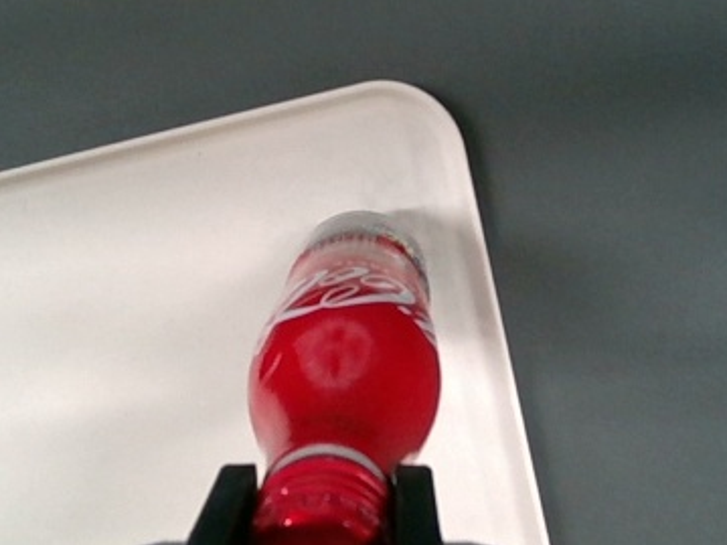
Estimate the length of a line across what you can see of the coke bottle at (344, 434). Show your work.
Physical size ≈ 4.0 cm
Endpoints: (253, 433), (427, 435)
Size in pixels = √((427 - 253)² + (435 - 433)²) = 174 px
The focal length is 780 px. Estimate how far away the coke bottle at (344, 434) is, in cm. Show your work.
Depth = focal length × physical size / size in pixels = 780 × 4.0 / 174 = 17.9 cm
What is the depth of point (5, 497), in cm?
36.1
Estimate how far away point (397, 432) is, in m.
0.17
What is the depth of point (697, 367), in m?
0.33
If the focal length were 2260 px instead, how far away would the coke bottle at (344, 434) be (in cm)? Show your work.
Depth = focal length × physical size / size in pixels = 2260 × 4.0 / 174 = 52.0 cm
